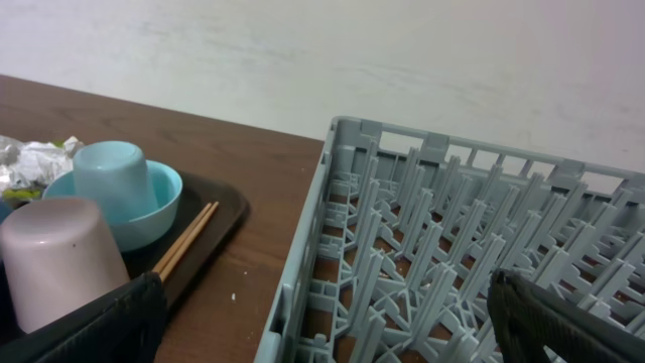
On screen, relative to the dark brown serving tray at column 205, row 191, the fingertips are lower.
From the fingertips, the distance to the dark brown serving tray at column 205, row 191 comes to 0.347 m.
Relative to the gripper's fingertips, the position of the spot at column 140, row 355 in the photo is lower.
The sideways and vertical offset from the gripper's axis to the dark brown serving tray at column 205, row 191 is 0.146 m left and 0.111 m down.
